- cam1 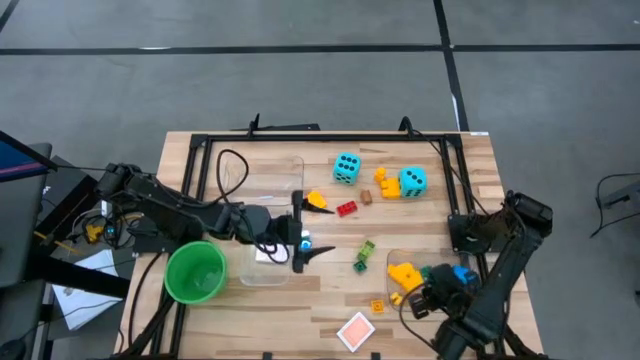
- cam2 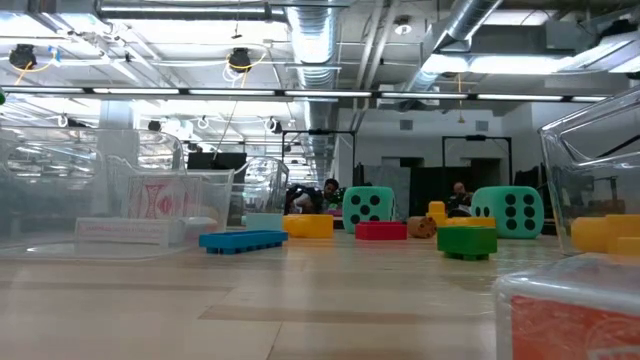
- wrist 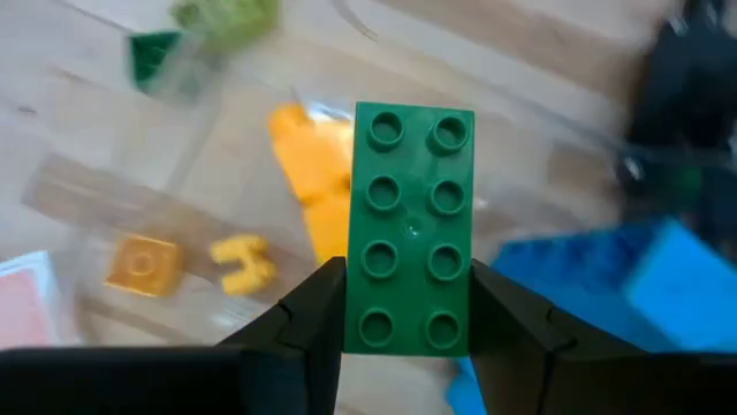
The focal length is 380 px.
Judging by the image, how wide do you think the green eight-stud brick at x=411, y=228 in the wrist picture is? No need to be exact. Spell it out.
Three centimetres
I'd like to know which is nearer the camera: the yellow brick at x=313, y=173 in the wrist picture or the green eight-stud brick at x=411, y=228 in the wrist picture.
The green eight-stud brick
